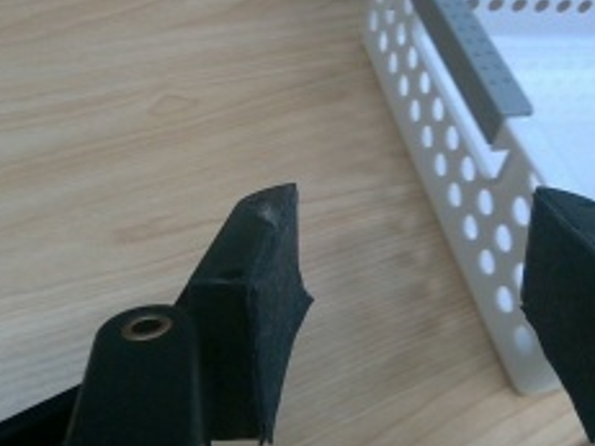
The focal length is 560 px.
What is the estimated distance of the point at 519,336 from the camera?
181mm

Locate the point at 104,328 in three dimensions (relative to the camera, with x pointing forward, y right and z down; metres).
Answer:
(0.073, -0.024, 0.013)

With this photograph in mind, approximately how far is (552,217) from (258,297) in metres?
0.049

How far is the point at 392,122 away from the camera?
25.8 cm

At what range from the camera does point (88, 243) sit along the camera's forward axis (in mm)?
202

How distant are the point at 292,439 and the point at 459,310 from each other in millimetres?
78

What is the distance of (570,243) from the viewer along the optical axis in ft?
0.271

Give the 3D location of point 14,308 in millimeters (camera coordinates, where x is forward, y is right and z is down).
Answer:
(185, -87, 26)

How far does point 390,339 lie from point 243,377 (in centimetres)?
12.3

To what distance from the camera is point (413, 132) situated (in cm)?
23.7

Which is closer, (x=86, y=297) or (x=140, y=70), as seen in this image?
(x=86, y=297)

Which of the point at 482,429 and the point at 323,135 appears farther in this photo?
the point at 323,135

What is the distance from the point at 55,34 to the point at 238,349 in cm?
22.8

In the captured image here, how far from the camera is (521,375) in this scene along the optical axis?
0.183 m

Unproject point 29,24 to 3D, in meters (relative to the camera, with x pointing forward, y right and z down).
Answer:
(0.259, -0.117, -0.087)

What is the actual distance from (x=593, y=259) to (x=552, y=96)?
24.0 centimetres

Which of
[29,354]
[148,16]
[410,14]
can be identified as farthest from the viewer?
[148,16]

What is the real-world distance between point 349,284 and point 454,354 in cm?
4.5

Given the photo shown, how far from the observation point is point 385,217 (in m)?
0.225

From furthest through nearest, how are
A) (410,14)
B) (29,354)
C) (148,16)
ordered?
(148,16) > (410,14) > (29,354)

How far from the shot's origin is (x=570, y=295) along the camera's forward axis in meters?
0.083

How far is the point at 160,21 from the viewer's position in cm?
27.4

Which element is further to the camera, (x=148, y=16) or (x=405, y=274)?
(x=148, y=16)
